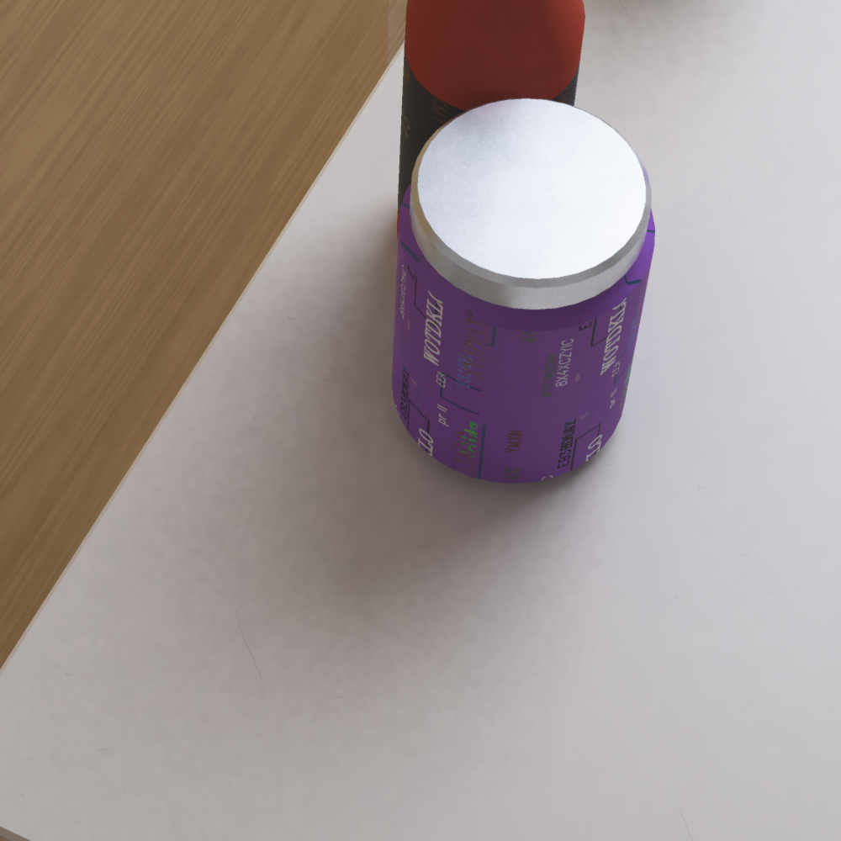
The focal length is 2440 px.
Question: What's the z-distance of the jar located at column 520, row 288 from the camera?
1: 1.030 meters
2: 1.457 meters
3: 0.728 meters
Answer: 3

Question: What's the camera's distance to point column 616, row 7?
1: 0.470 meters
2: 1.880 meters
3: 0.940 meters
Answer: 3

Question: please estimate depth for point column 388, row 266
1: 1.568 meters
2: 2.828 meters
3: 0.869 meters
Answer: 3

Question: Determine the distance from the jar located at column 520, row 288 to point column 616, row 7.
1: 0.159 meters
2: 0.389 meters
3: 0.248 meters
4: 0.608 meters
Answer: 3

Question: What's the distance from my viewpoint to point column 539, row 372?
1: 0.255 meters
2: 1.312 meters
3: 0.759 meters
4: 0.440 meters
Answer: 3

